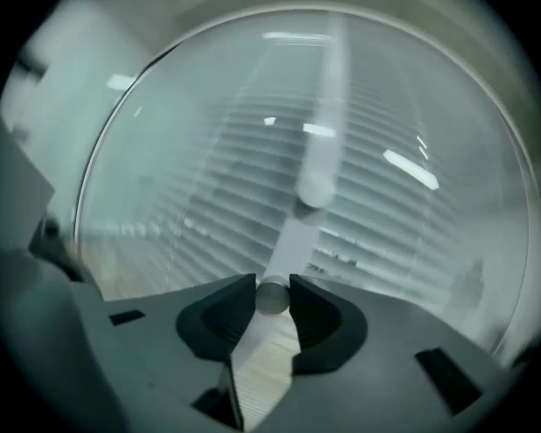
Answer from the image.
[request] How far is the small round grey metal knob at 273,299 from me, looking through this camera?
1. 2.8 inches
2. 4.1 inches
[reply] 2.
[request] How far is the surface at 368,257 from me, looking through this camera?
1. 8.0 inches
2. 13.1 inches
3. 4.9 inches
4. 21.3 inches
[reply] 3.
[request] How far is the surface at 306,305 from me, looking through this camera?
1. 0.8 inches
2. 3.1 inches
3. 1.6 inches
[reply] 2.
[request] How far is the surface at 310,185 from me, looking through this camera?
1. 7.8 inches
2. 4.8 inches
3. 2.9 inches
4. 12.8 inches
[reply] 2.
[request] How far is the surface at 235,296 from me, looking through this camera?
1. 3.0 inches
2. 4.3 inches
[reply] 1.
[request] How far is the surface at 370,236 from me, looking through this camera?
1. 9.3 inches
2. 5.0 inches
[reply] 2.
